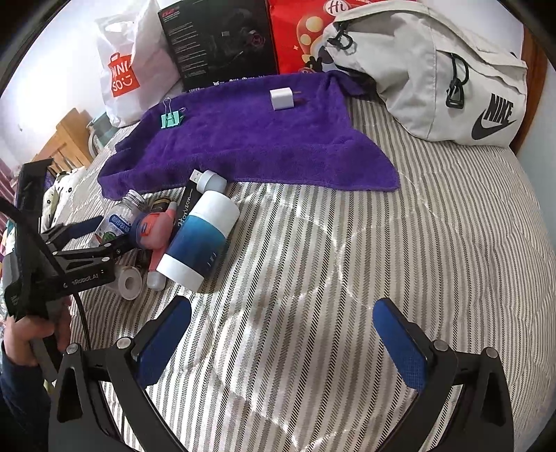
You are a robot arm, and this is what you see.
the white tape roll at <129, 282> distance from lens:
152 mm.
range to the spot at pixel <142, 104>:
323 mm.
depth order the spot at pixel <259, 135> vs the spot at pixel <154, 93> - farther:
The spot at pixel <154, 93>.
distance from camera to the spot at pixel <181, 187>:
217 mm.
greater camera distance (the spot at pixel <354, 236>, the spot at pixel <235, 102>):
The spot at pixel <235, 102>.
